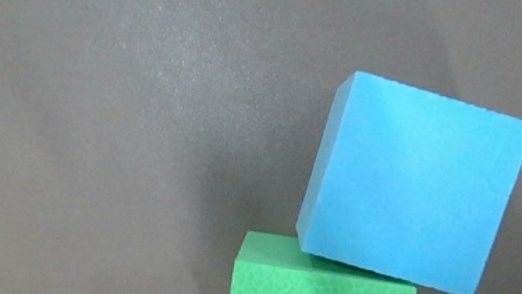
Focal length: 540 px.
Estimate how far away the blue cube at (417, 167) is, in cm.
17.3
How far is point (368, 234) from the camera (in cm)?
17.6
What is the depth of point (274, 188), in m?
0.233
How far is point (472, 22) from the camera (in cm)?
22.1
